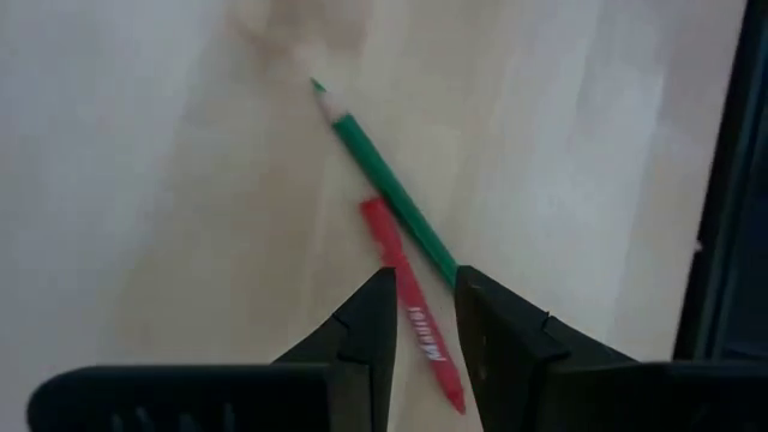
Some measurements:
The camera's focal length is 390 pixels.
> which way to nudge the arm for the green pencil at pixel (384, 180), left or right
Left
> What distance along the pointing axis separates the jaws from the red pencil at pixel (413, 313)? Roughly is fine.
3 cm
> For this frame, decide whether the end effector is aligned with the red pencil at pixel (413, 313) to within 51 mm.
Yes
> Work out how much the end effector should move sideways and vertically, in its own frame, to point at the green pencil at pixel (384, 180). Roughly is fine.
1 cm to the left, then 2 cm up
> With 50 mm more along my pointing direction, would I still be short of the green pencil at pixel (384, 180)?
No
